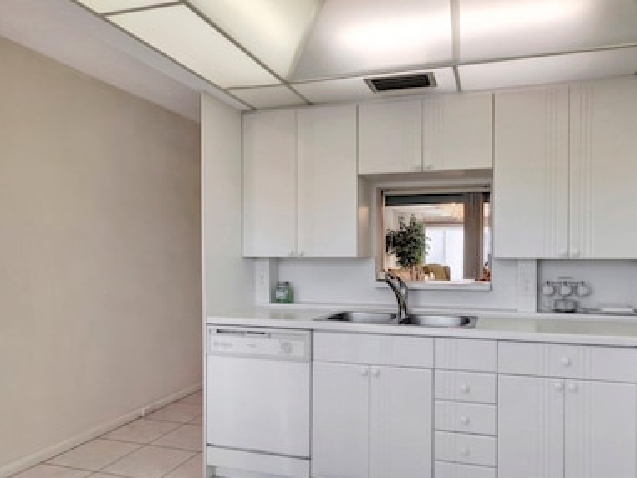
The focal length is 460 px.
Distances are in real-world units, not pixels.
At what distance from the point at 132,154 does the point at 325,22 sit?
2.12 m

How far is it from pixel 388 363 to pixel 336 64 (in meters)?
1.60

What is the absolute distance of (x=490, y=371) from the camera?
85.5 inches

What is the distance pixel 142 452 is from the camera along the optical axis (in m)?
3.15

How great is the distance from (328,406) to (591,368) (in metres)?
1.35

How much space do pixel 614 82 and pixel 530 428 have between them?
190 centimetres

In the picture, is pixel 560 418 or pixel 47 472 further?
pixel 47 472

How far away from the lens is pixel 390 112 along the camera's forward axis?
2.90 meters

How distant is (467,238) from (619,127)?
1.08 meters

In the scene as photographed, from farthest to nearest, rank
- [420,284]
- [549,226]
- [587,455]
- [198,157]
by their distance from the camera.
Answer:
[198,157], [420,284], [549,226], [587,455]

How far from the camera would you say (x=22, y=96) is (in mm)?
3026

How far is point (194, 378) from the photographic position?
451 cm

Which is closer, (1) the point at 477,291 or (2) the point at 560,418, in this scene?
(2) the point at 560,418

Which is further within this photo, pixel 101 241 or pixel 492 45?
pixel 101 241

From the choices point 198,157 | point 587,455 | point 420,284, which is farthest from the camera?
point 198,157

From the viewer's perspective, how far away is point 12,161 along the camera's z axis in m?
2.96

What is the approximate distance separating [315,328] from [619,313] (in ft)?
5.83

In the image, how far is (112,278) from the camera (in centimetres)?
365

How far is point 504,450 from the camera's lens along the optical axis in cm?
212

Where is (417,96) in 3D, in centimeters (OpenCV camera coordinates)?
(61, -87, 280)

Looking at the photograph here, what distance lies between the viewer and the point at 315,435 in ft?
8.27

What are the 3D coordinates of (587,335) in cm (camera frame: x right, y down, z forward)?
(127, 45, 202)

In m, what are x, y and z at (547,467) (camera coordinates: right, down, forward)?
(1.10, 1.09, 2.04)
